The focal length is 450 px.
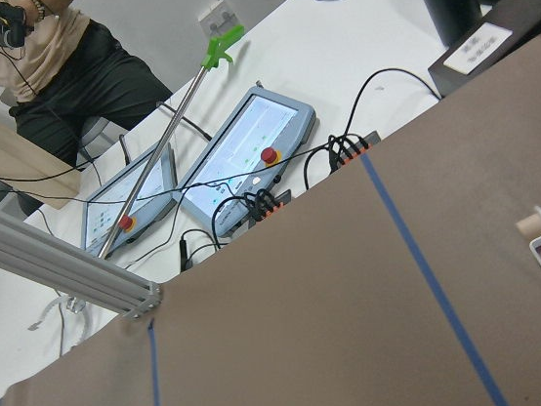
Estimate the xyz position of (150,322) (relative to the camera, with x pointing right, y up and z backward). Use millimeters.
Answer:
(-181, -181, -685)

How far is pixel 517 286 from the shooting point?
1.345 ft

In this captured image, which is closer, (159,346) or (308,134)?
(159,346)

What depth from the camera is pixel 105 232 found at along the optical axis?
1.050 m

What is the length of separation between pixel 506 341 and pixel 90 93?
4.785 feet

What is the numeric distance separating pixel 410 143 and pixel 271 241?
0.728 feet

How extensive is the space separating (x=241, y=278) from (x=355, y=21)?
0.599 m

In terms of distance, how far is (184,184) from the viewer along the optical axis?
3.096 ft

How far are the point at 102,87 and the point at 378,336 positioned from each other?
1.339m

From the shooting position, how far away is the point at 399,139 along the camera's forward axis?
0.574 m

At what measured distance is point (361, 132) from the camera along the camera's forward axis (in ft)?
2.501

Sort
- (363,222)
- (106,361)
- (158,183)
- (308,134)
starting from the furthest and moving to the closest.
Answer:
(158,183) → (308,134) → (106,361) → (363,222)

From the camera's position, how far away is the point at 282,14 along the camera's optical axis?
1.108 m

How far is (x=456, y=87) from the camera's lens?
61.3cm

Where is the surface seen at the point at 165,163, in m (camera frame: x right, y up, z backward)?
(-0.239, 0.090, -1.037)

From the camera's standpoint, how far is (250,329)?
569mm

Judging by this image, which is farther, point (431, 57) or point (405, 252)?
point (431, 57)

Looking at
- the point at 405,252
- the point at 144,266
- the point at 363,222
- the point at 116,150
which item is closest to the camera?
the point at 405,252

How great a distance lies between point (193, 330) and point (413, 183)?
1.161 feet

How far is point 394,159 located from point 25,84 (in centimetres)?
138.3

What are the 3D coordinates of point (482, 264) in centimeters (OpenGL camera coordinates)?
(20.8, -6.1, -43.7)

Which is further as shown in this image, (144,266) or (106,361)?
(144,266)

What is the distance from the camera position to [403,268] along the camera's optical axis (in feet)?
1.594
